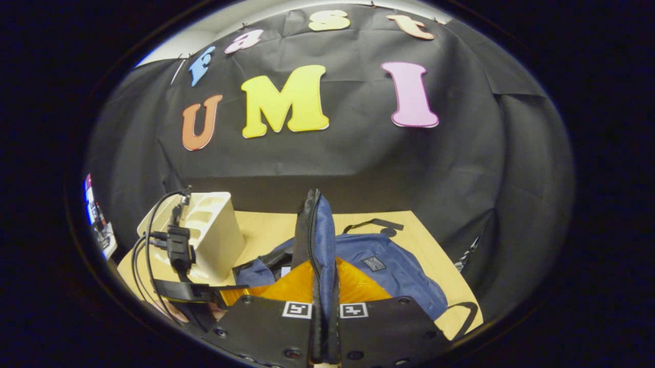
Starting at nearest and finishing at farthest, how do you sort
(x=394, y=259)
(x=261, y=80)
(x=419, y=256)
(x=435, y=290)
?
1. (x=435, y=290)
2. (x=394, y=259)
3. (x=419, y=256)
4. (x=261, y=80)

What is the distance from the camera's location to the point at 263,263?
338mm

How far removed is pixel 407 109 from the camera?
0.47 meters

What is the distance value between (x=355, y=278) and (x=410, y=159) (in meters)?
0.56

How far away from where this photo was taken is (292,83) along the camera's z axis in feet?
1.67

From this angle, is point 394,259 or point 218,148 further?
point 218,148

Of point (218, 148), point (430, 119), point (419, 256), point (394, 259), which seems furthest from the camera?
point (218, 148)

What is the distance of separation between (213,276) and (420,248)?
1.966 ft

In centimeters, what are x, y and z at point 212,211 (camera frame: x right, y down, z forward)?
(-30.8, 7.0, 34.9)

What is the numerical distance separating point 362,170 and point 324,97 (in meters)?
0.34

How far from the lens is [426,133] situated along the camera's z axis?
49.1 cm

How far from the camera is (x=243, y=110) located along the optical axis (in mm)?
566

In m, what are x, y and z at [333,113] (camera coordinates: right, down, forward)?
(0.017, -0.303, 0.533)

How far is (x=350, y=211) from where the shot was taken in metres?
0.67

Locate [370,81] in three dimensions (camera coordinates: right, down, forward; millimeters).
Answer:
(155, -446, 466)

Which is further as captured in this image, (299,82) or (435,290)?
(299,82)

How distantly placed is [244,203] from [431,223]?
2.823 feet

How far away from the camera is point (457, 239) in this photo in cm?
60.6

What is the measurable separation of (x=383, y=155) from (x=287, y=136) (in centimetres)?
36.4

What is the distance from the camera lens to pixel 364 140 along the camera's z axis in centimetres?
54.4

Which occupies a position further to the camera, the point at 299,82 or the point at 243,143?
the point at 243,143

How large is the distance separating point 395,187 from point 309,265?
0.56 meters

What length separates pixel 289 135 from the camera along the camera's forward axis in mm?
584
